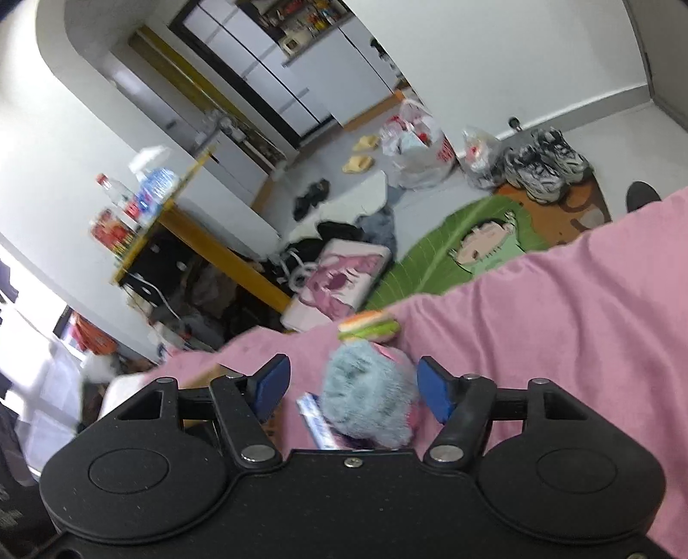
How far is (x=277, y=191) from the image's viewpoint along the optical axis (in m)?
2.51

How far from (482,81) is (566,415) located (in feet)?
3.61

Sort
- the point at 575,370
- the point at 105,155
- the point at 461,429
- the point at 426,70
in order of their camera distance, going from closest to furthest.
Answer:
1. the point at 461,429
2. the point at 575,370
3. the point at 426,70
4. the point at 105,155

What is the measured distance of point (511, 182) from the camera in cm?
90.0

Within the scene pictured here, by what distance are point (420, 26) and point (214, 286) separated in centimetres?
146.4

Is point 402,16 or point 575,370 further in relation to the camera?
point 402,16

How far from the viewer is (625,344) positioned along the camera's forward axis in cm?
15.1

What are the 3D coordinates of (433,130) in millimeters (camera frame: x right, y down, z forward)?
(292, -555, 1046)

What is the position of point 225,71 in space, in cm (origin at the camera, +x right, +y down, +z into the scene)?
(-115.9, -191.9, 225.5)

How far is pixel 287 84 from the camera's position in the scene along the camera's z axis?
2.38 m

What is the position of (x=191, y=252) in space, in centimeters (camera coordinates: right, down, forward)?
(-74.4, -14.5, 134.1)

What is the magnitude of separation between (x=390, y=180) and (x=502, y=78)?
2.338 feet

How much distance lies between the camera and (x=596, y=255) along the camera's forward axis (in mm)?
201

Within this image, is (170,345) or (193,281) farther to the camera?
(193,281)

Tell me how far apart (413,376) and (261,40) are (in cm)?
289.6

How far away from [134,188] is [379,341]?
1.60 meters

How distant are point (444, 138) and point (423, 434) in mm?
1091

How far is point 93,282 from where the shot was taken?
1.20 meters

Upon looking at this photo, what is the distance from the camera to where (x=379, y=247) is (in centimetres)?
107.4

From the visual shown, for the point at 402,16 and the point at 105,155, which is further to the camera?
the point at 105,155

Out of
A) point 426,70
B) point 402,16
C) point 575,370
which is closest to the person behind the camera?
point 575,370

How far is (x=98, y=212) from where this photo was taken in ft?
4.00

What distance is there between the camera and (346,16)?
153.8 centimetres
